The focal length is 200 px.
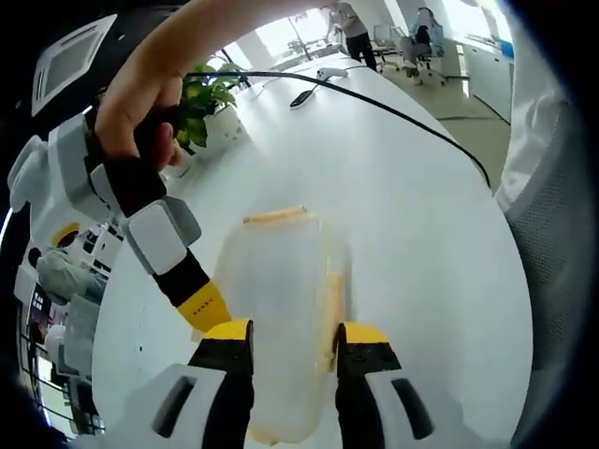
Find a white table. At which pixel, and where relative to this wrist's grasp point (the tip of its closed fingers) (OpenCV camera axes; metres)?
(421, 215), offset (0.139, -0.068, 0.060)

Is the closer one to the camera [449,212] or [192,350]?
[449,212]

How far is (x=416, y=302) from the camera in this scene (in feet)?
0.47

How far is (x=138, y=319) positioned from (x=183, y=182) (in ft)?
1.46

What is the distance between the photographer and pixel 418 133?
24.9 cm

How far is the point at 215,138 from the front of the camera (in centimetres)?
49.1

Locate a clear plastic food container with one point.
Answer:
[281,318]

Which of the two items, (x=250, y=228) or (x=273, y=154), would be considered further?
(x=273, y=154)

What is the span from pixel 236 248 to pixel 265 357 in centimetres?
16.0

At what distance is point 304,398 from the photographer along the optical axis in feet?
0.44

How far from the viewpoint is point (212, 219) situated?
35.1cm

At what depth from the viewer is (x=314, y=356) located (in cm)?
15.6

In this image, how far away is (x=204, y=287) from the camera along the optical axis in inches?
4.05

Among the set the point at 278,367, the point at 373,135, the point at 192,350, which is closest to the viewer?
the point at 278,367

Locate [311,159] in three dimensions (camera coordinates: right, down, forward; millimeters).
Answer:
(26, -123, 320)

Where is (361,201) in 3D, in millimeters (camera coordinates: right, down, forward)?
(80, -37, 229)

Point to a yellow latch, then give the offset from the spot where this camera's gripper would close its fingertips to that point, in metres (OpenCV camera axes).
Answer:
(274, 215), offset (-0.028, -0.073, 0.154)

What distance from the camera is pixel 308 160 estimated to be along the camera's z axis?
0.32m

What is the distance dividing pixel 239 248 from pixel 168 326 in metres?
0.19

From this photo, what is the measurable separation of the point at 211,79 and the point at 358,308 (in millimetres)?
600
